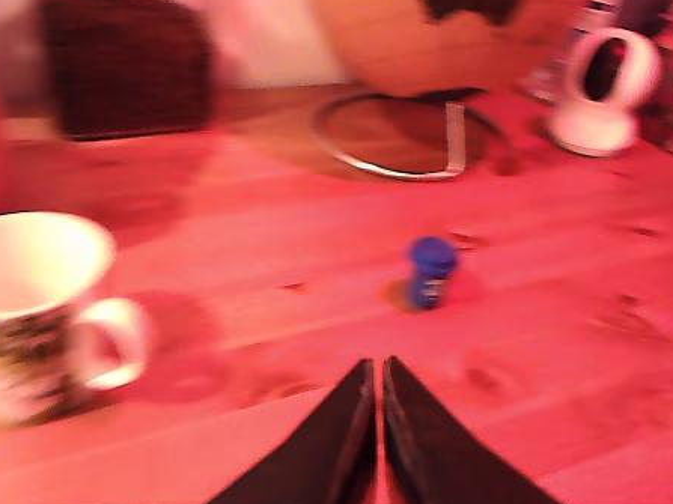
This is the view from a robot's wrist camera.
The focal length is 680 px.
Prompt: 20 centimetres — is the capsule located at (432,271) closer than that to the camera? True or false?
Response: False

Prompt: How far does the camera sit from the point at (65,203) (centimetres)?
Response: 50.8

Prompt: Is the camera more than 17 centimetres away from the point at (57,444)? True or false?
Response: True

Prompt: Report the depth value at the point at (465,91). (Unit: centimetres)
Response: 54.9

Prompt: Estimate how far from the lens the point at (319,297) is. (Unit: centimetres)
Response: 45.4

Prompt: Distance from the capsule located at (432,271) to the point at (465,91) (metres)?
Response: 0.191

